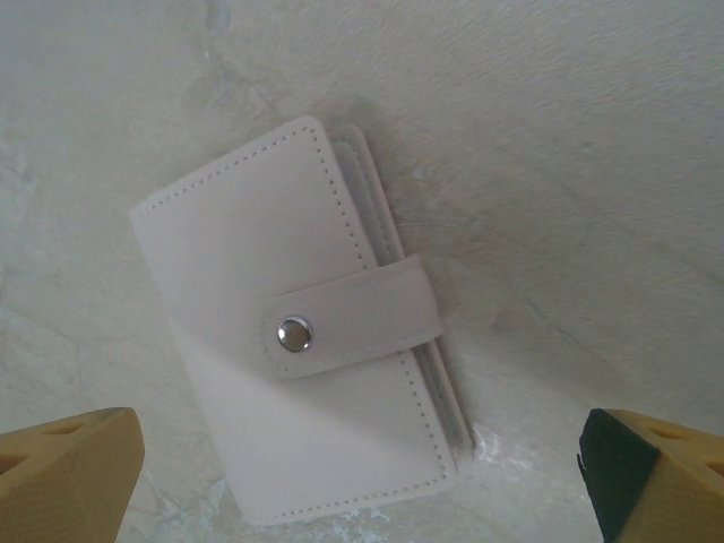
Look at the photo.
Question: What's the spatial distance between the holder near (249, 249) and point (716, 301)? Round it.
Answer: Somewhere around 12 cm.

Question: Please determine how far apart point (188, 184) and point (85, 35) are. Round it.
Answer: Around 8 cm.

Question: Has the holder near (249, 249) got more than 30 cm of space between it and the camera?
Answer: no

Question: Compute the norm of the vector from point (183, 86) to point (649, 389). Round it.
Answer: It's about 16 cm.

Question: From the camera, how far is point (85, 35)? Round it.
Answer: Its depth is about 16 cm.

Question: nearer the camera? point (364, 362) or point (183, 86)
Answer: Point (364, 362), I think.

Question: At what distance from the camera does point (188, 184) appear? Round it.
Answer: Approximately 13 cm.

